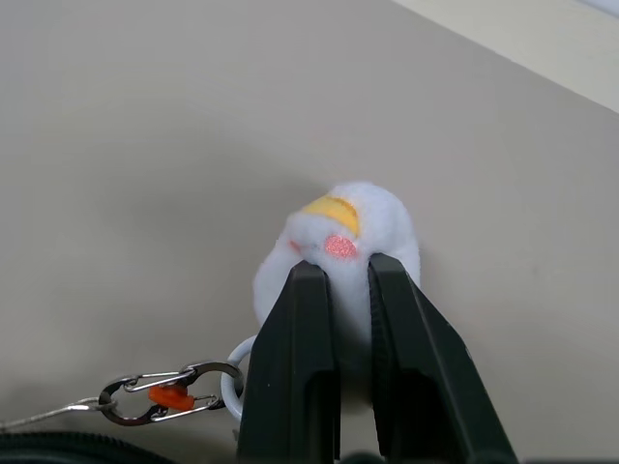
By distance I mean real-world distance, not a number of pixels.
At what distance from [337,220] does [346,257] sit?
0.038 feet

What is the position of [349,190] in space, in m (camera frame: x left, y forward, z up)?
(-0.012, 0.102, 0.012)

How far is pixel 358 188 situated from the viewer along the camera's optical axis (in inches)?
4.06

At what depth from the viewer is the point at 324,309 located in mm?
68

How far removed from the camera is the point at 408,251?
0.098 metres

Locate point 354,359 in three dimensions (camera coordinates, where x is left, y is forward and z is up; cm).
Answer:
(-1.0, 7.6, -2.5)

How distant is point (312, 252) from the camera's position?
8.7 centimetres

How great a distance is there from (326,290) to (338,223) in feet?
0.068

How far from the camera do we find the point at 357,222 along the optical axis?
0.090 m

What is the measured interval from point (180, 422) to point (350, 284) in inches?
2.69

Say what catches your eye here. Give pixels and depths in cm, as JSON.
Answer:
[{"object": "small carabiner", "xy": [164, 391], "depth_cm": 10.4}, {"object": "white fluffy charm", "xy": [339, 226], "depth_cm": 8.9}]

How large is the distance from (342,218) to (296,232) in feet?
0.040

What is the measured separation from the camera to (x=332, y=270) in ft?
0.266

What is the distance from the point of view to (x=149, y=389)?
107 millimetres

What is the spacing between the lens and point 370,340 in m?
0.077
